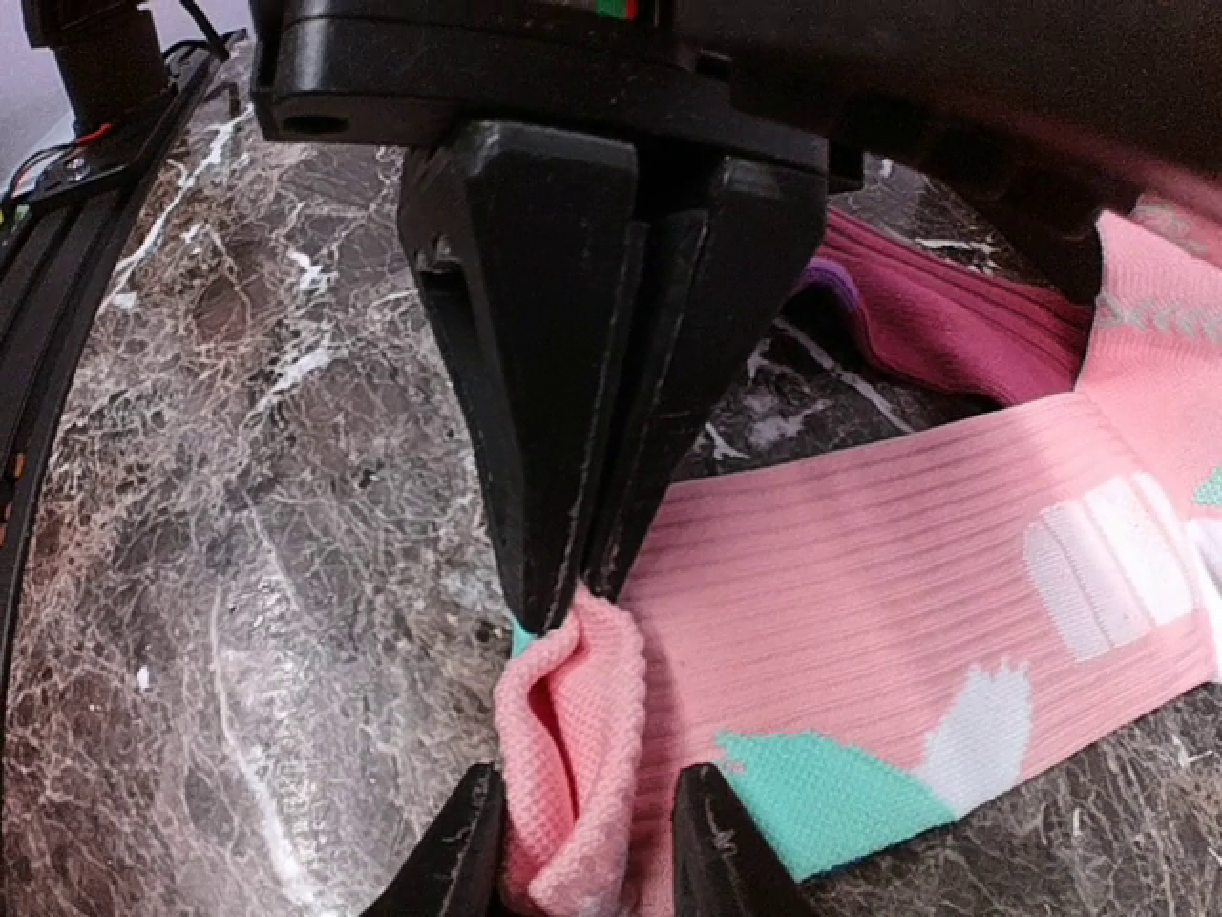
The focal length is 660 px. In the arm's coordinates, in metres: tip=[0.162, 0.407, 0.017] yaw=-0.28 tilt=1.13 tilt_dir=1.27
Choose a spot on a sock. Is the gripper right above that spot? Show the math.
Sock: at (888, 629)
Going straight down, the gripper lands at: (594, 792)
Error right in the image ≈ 0.059 m
Error up in the image ≈ 0.030 m
Image right, in the arm's axes = (cos(yaw), sin(yaw)) = (cos(-0.28), sin(-0.28)) = (0.961, -0.276)
Image up, in the arm's axes = (-sin(yaw), cos(yaw)) = (0.276, 0.961)
Move = error right × image right + error up × image up = 0.059 × (0.961, -0.276) + 0.030 × (0.276, 0.961) = (0.065, 0.013) m
New position = tip + move = (0.162, 0.407) + (0.065, 0.013) = (0.227, 0.420) m
Distance to move = √(0.065² + 0.013²) = 0.066 m
Lined up (within 0.02 m)? 0.066 ≥ 0.02, so no
